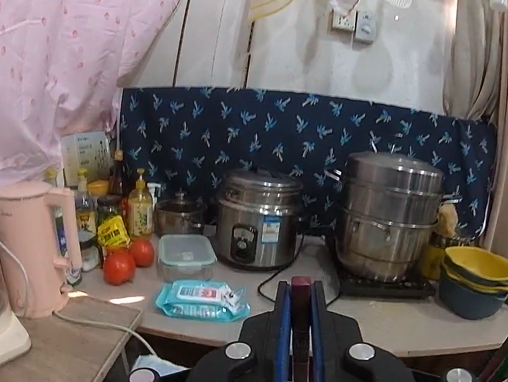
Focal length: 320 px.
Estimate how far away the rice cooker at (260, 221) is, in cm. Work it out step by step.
Real span ≈ 22.3 cm
Edge pixels: (217, 215), (296, 227)
Apparent span = sqrt((296 - 217)^2 + (227 - 215)^2) = 80 px
Distance from the camera = focal length * real span / apparent span = 320 * 22.3 / 80 = 89.2 cm
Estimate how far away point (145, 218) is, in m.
0.91
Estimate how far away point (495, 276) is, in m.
0.78
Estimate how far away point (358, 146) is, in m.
1.07
